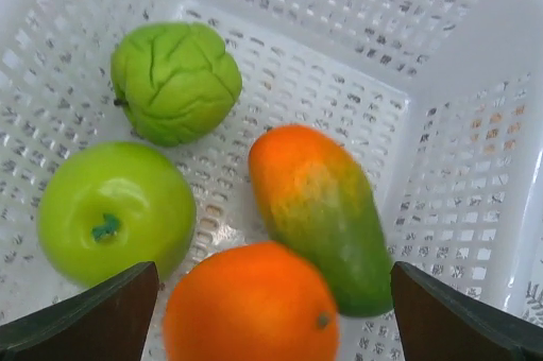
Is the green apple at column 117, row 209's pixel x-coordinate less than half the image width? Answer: Yes
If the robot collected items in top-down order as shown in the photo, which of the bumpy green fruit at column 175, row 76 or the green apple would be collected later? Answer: The green apple
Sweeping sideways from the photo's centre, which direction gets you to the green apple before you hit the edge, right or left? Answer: Left
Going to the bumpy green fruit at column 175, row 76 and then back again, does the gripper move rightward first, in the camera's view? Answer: No
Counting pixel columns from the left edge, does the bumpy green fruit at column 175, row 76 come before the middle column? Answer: Yes
